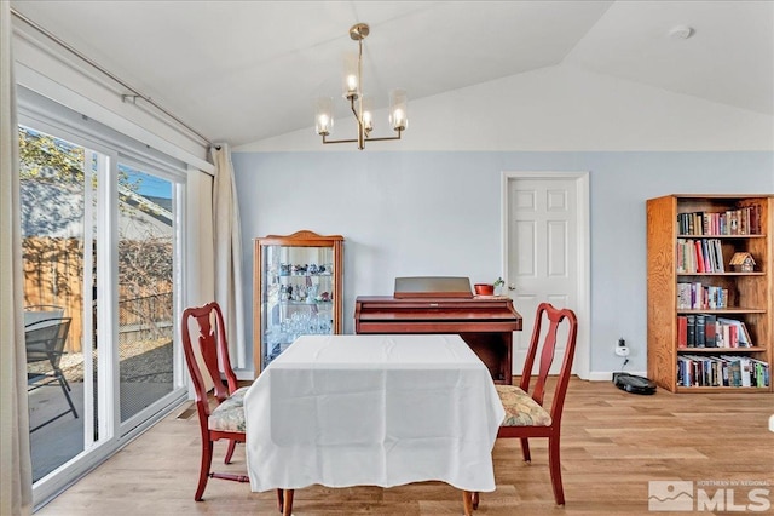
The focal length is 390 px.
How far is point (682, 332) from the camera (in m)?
3.420
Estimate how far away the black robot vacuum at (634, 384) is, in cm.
340.8
